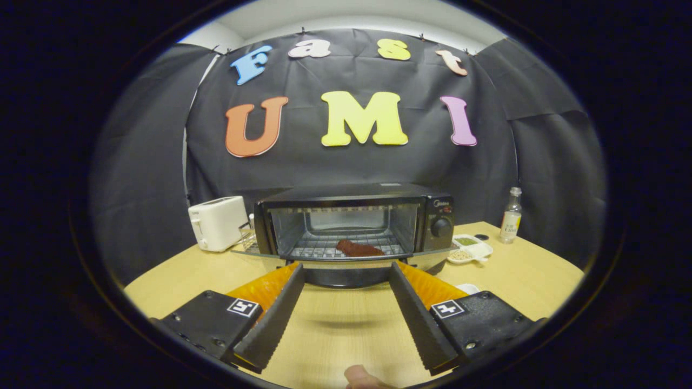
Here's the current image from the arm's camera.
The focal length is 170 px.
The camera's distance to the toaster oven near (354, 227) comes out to 50.2 centimetres.
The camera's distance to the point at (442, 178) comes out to 68.0 centimetres.
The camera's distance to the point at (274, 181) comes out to 65.2 centimetres.
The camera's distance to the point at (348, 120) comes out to 65.0 centimetres.
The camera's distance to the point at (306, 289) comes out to 28.7 centimetres.
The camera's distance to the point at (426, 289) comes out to 9.0 centimetres.
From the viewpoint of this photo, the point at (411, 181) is 67.5 centimetres away.
